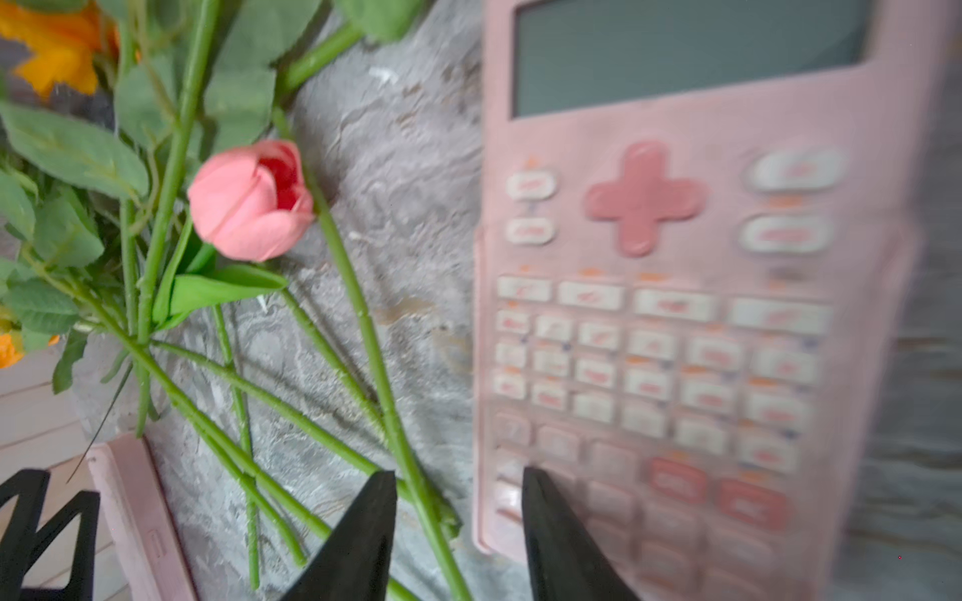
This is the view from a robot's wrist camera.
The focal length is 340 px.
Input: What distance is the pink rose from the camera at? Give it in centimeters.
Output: 11.4 cm
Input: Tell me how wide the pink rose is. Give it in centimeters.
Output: 4.2 cm
